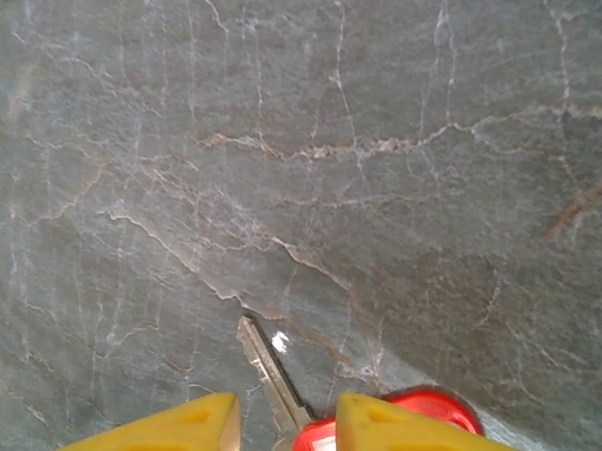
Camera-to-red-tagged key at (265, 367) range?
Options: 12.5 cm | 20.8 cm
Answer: 12.5 cm
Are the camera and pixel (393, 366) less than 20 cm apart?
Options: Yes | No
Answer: Yes
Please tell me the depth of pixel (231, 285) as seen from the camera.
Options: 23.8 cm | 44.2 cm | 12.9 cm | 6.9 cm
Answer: 12.9 cm
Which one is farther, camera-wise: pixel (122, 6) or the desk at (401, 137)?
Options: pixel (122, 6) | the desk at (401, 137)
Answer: pixel (122, 6)
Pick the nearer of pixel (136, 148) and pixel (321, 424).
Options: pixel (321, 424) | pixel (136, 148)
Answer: pixel (321, 424)
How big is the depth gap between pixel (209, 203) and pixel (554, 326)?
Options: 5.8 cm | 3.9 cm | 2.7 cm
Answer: 3.9 cm
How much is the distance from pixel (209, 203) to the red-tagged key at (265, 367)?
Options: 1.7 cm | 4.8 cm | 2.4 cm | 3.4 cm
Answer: 4.8 cm
